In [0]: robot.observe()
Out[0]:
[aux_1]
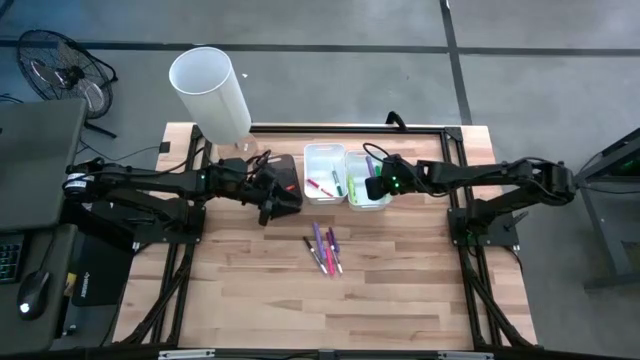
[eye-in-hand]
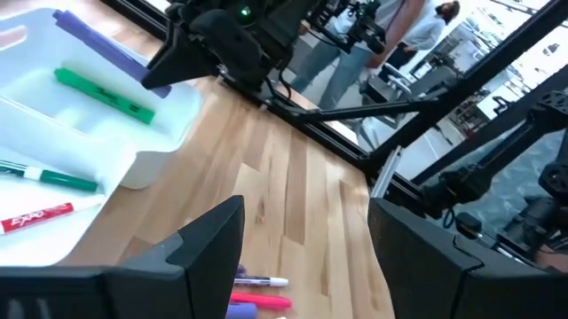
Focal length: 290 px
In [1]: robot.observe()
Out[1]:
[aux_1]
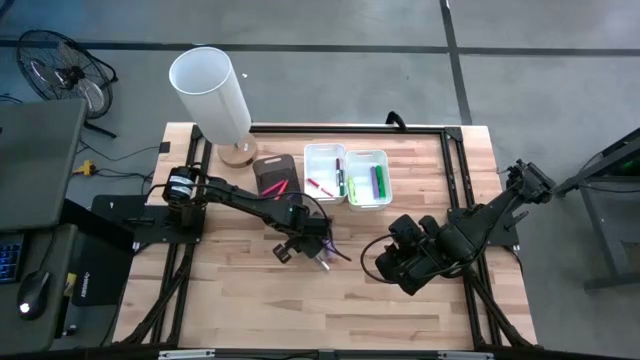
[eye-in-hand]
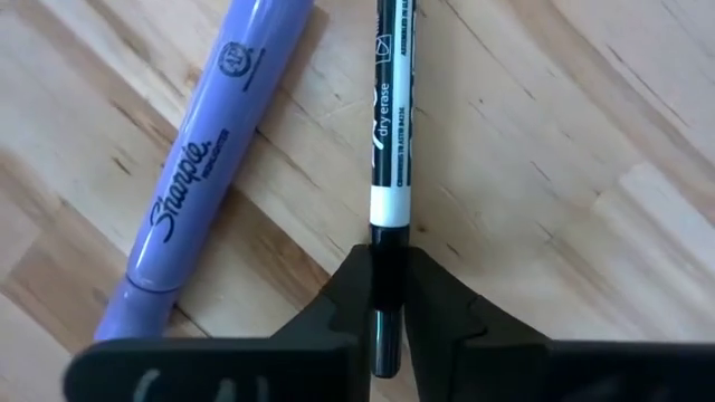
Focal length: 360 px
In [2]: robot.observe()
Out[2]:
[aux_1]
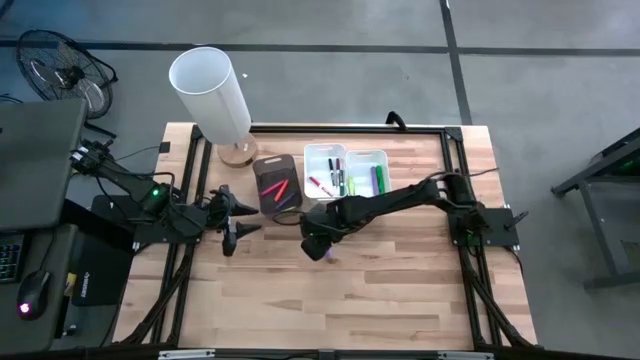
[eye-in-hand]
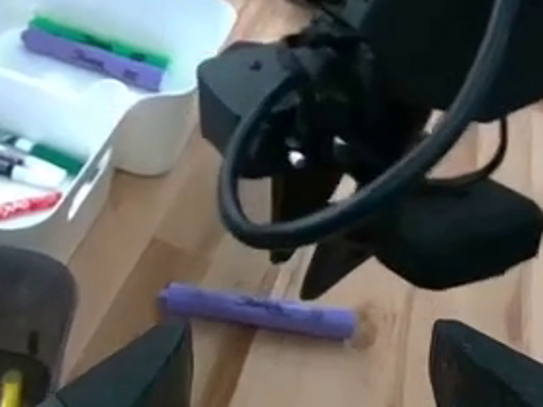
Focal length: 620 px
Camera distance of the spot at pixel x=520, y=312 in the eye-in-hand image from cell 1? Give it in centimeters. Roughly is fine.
10 cm.
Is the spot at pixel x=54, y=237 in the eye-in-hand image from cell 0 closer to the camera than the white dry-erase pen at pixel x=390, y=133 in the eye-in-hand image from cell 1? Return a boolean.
False
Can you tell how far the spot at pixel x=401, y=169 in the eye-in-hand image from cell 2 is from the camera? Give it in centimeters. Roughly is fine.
20 cm.
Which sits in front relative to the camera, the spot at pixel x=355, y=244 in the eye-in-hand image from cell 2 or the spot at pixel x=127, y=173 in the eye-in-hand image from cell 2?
The spot at pixel x=355, y=244 in the eye-in-hand image from cell 2.
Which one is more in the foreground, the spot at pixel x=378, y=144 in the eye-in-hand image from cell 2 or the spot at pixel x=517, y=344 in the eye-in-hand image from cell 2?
The spot at pixel x=378, y=144 in the eye-in-hand image from cell 2.
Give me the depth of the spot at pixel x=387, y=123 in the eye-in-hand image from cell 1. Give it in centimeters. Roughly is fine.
8 cm.
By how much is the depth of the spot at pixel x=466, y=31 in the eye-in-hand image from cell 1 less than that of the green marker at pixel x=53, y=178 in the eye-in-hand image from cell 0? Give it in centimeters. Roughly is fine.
18 cm.
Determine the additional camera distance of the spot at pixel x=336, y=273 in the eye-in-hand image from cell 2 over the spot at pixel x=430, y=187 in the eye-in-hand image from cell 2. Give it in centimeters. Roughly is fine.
6 cm.
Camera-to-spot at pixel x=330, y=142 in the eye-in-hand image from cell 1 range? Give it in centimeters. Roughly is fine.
10 cm.
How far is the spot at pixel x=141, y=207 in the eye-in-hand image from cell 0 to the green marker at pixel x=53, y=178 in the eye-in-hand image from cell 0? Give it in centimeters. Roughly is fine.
9 cm.
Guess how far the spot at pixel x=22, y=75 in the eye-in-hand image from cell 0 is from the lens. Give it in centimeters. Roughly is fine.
33 cm.
